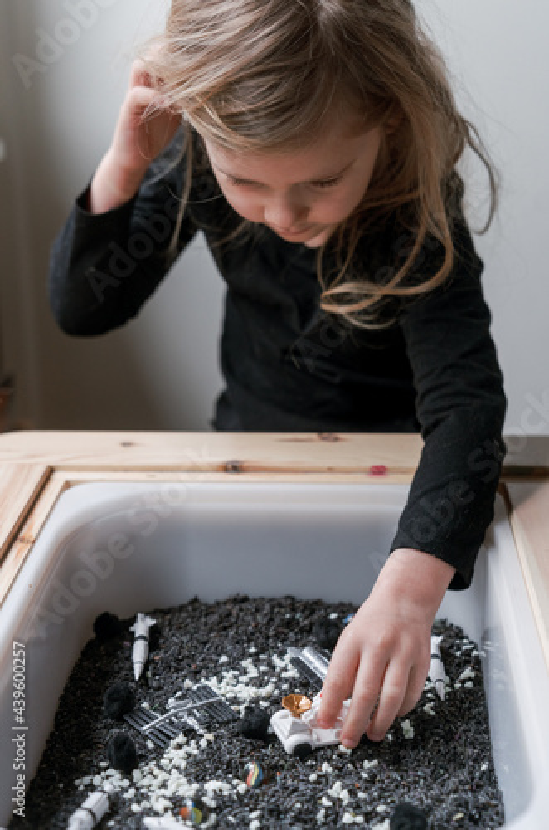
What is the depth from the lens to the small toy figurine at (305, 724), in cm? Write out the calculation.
Edge pixels: (270, 724), (350, 704)
Physical size across the view ≈ 6.1 cm
Size in the image = √((350 - 270)² + (724 - 704)²) = 82 px
Focal length ≈ 870 px
Depth = focal length × physical size / size in the image = 870 × 6.1 / 82 = 64.7 cm
